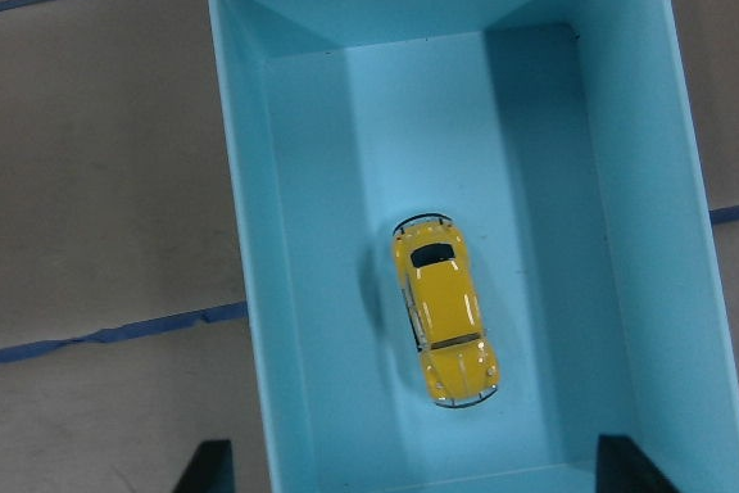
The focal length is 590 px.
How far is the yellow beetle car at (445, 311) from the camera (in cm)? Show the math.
True size ≈ 12.6 cm
Edge pixels: (420, 214), (469, 405)
Size in pixels = √((469 − 420)² + (405 − 214)²) = 197 px
Distance from the camera = focal length × true size ÷ size in pixels = 590 × 12.6 ÷ 197 = 37.7 cm
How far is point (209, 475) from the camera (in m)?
0.13
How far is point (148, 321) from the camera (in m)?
0.40
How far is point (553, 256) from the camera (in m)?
0.40
